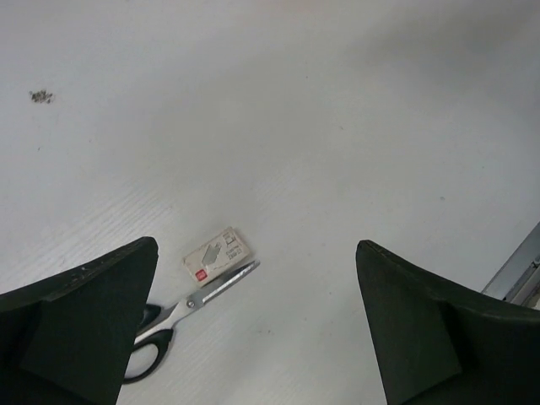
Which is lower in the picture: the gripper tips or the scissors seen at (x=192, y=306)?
the scissors seen at (x=192, y=306)

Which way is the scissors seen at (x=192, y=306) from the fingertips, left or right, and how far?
60 millimeters to the left

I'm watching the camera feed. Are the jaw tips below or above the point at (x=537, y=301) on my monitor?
above

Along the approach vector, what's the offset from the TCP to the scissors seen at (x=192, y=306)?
35 millimeters

